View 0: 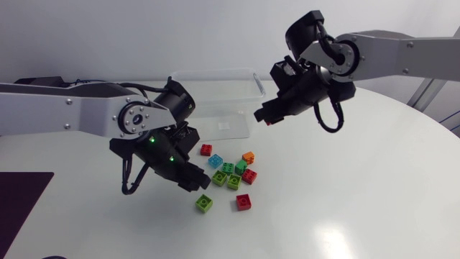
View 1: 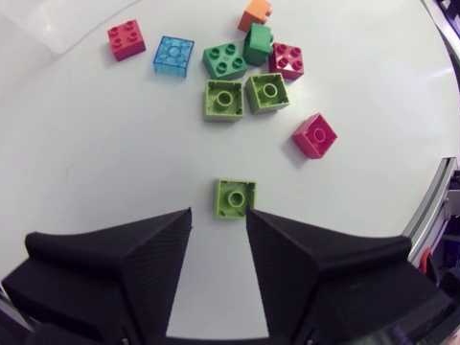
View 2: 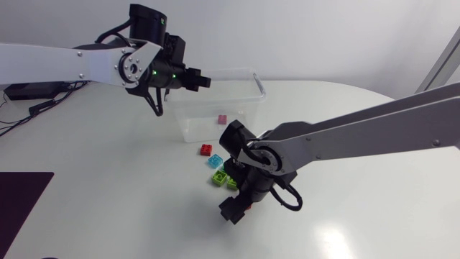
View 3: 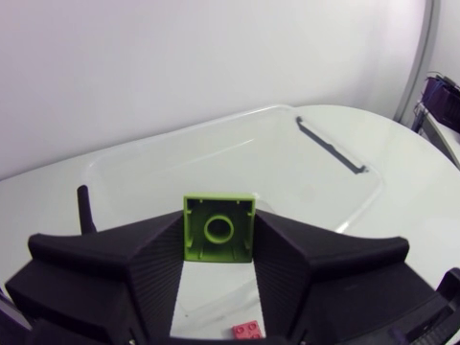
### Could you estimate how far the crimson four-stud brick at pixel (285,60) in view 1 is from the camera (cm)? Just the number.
19

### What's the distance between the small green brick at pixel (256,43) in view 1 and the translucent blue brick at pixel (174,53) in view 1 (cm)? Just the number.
7

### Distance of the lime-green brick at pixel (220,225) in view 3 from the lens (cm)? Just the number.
10

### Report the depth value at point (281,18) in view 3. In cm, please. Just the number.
45

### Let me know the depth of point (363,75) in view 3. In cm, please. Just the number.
75

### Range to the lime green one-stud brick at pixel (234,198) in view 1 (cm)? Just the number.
19

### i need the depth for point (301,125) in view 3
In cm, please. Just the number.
28

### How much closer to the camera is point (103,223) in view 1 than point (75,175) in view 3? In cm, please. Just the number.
23

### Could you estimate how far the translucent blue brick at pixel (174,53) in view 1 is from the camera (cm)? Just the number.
17

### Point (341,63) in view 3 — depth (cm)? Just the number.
65

